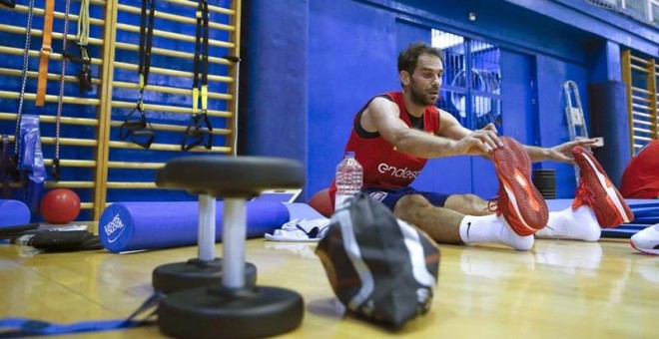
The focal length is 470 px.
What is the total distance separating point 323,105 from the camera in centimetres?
400

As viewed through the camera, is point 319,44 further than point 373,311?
Yes

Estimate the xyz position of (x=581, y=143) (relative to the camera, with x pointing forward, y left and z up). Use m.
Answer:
(2.01, -1.08, 0.11)

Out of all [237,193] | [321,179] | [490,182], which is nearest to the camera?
[237,193]

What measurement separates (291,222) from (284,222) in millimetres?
51

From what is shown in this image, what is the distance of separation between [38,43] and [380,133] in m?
2.39

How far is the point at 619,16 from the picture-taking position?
6.55 metres

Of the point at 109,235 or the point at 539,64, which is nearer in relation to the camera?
the point at 109,235

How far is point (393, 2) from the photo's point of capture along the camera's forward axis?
4559 mm

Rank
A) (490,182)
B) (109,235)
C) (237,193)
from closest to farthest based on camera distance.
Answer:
(237,193) < (109,235) < (490,182)

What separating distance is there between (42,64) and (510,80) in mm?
4928

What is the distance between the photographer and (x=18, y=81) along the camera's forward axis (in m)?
2.97

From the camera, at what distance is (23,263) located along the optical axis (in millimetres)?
1446

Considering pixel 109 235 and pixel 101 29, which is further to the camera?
pixel 101 29

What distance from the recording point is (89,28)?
3.18 meters

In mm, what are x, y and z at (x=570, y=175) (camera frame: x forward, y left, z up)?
(6281, -3236, -87)

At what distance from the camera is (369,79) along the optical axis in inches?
170

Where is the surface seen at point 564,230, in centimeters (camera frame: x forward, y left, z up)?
(215, -108, -28)

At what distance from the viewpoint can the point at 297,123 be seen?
3564 mm

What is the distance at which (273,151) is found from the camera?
11.3 ft

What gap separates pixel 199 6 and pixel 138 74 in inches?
26.9

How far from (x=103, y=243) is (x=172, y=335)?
3.95 ft

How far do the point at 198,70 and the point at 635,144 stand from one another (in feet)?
21.4
